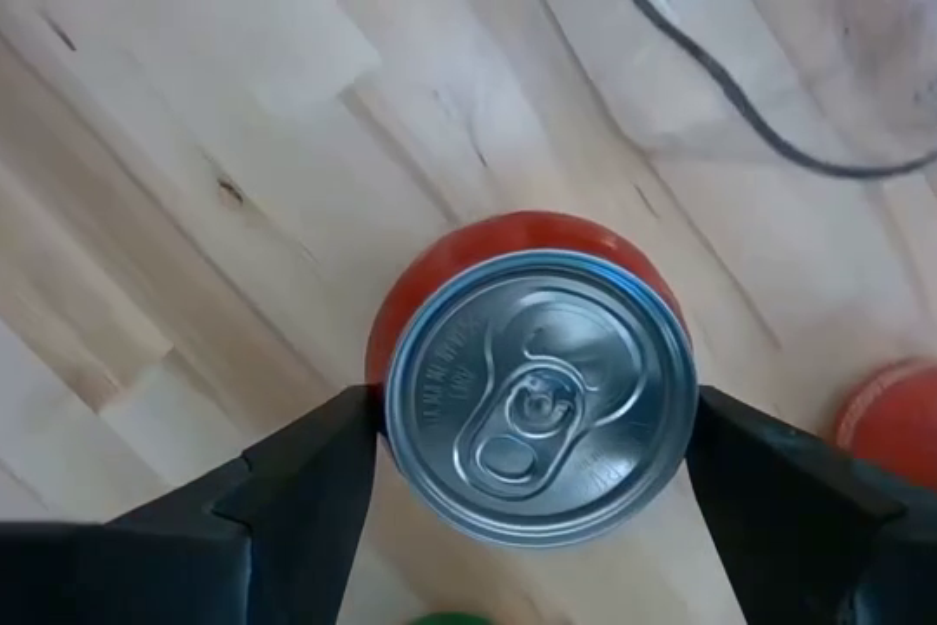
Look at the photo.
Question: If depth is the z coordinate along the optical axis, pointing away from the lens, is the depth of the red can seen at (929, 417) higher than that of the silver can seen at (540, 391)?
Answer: Yes

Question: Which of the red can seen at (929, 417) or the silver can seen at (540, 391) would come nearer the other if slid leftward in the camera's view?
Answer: The red can

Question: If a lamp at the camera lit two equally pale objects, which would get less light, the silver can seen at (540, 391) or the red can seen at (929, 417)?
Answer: The red can

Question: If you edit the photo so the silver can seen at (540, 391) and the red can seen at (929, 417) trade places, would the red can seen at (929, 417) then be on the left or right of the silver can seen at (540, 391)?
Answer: Left

